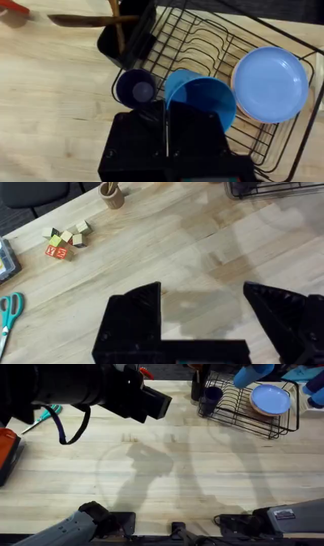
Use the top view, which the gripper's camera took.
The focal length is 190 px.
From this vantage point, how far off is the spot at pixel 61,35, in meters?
I'd say 0.473 meters.

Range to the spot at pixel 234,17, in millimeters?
Approximately 501 millimeters.

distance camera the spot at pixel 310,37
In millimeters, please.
It's 509 millimeters away.

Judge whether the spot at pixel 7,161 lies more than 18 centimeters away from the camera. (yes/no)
yes

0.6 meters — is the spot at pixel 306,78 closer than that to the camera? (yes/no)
yes

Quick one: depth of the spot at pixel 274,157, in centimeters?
About 46.2 centimeters.

